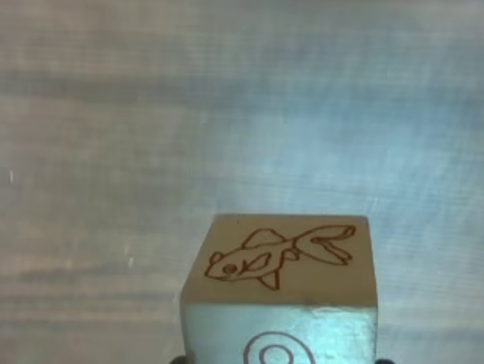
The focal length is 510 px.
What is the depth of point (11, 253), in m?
0.235
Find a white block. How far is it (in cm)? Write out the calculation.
Position in the image: (278, 297)
Endpoints: (183, 328), (375, 328)
Span in pixels = 375 - 183 = 192 px
Physical span ≈ 3.1 cm
Distance = focal length · physical span / span in pixels = 510 · 3.1 / 192 = 8.2 cm
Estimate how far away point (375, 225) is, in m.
0.184
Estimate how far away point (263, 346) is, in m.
0.081
